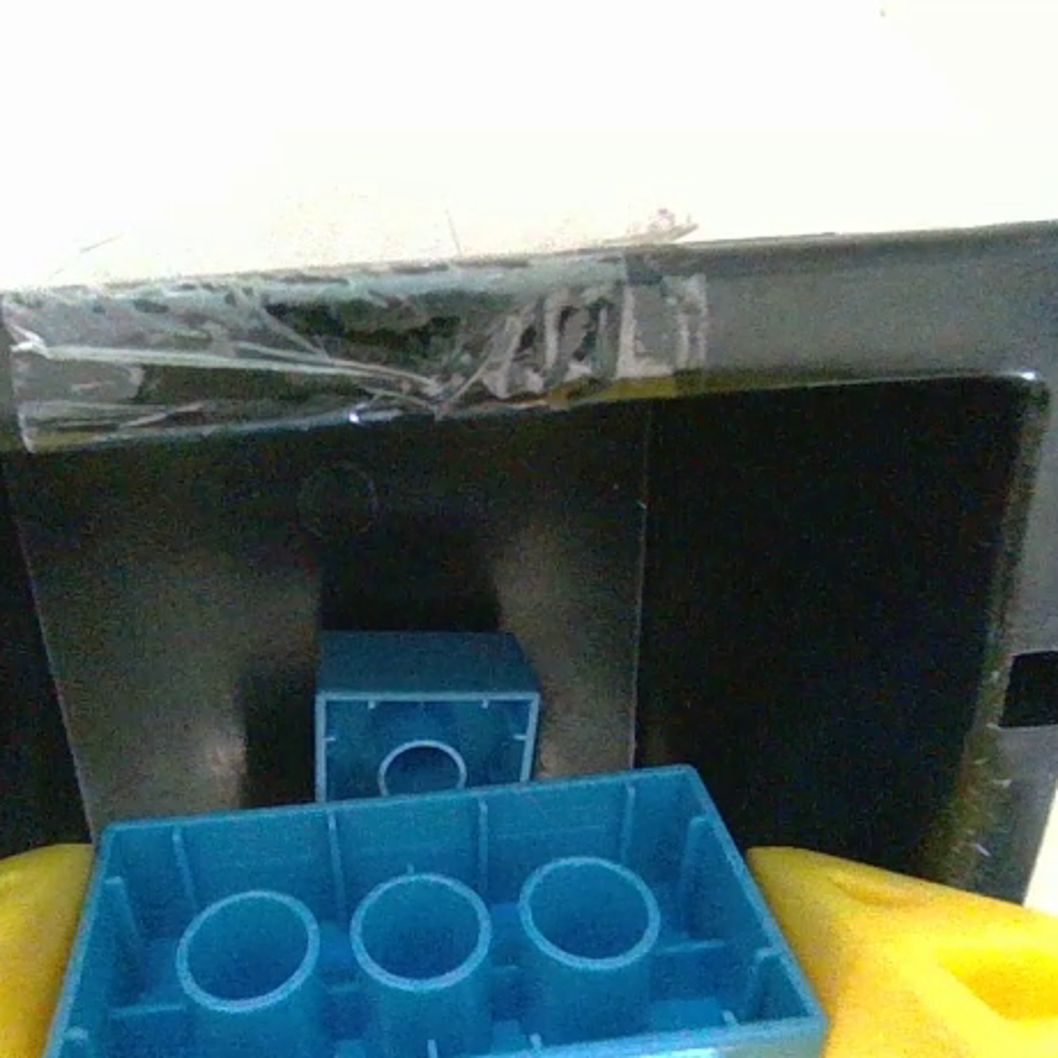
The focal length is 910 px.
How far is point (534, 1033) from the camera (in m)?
0.085
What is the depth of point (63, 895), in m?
0.082
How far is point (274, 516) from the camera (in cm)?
13.9
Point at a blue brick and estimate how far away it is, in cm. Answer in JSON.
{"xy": [428, 923], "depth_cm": 8.8}
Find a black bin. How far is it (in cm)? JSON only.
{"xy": [852, 313], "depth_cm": 5.9}
